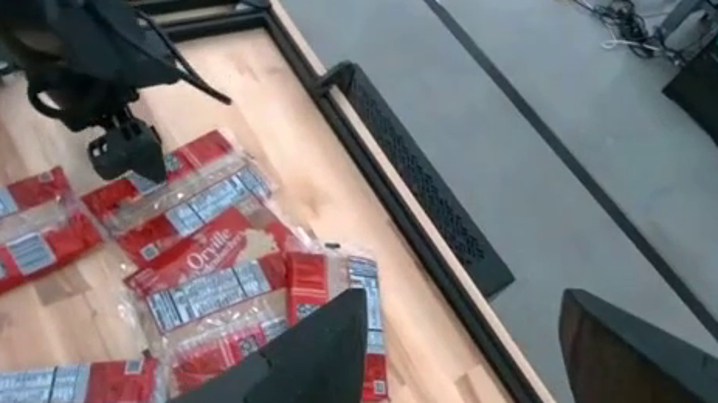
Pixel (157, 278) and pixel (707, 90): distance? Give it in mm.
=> 2755 mm.
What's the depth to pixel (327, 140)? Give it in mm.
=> 672 mm.
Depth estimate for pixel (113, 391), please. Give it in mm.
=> 435 mm.
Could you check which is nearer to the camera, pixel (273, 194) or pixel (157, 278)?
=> Pixel (157, 278).
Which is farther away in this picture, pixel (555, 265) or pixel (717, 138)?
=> Pixel (717, 138).
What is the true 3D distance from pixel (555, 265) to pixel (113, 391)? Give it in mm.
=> 1627 mm.
